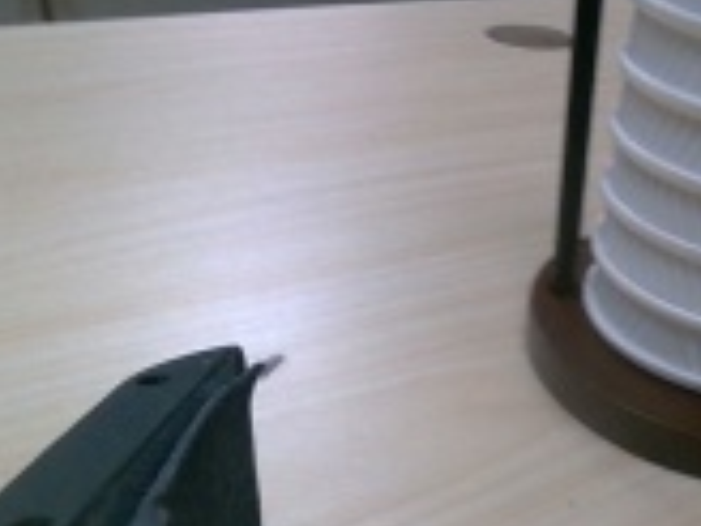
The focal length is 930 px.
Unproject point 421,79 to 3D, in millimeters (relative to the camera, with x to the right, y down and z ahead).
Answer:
(33, -82, 424)

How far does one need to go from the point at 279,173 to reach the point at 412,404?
0.14 meters

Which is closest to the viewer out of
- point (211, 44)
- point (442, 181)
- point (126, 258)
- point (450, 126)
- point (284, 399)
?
point (284, 399)

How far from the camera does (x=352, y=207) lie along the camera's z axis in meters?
0.31

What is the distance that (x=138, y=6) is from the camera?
164.2 centimetres

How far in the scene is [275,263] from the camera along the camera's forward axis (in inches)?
10.77

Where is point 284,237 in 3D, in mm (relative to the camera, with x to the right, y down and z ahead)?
(-18, -7, 288)

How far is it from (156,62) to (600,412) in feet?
0.98

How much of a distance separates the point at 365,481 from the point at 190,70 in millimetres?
274

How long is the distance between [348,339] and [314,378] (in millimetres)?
18

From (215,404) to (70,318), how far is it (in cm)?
16.6

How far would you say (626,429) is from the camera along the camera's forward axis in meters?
0.19

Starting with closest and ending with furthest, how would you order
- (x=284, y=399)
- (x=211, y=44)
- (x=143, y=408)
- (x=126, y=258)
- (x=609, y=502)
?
(x=143, y=408) < (x=609, y=502) < (x=284, y=399) < (x=126, y=258) < (x=211, y=44)

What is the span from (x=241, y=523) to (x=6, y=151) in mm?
272

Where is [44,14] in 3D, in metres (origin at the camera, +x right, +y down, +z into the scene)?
(-0.461, -0.380, 1.581)

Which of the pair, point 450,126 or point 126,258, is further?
point 450,126

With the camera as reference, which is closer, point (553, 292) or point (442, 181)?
point (553, 292)

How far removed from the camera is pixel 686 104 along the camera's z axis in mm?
174

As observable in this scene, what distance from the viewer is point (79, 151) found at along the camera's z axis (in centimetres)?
34.2

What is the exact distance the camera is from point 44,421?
21.1 centimetres

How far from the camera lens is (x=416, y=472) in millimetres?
193

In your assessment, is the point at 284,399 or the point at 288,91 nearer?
the point at 284,399

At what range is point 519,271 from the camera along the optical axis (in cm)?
26.9
